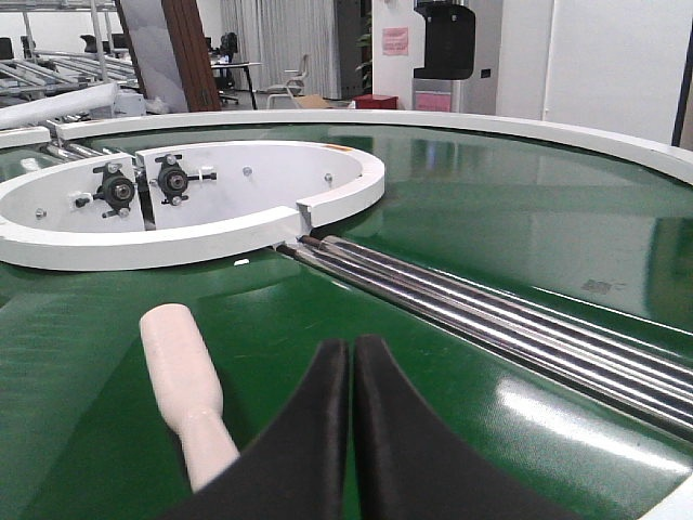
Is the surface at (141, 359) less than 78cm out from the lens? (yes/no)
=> yes
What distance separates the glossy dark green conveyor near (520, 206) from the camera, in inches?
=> about 32.1in
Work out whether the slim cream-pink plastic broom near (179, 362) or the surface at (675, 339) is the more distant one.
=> the surface at (675, 339)
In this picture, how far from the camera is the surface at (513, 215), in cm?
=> about 77.9cm
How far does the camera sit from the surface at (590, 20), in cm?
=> about 300.3cm
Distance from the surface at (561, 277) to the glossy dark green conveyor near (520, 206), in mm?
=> about 254mm
